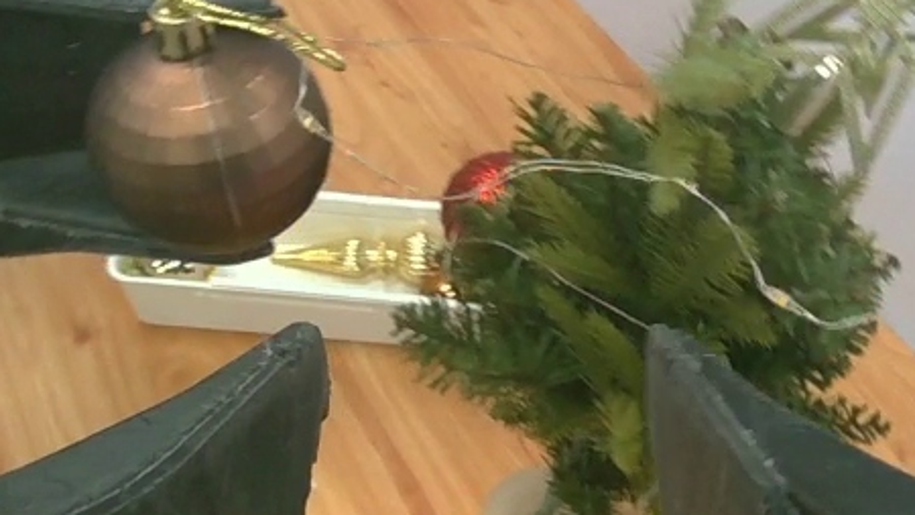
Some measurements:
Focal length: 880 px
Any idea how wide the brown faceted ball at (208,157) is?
3.8 centimeters
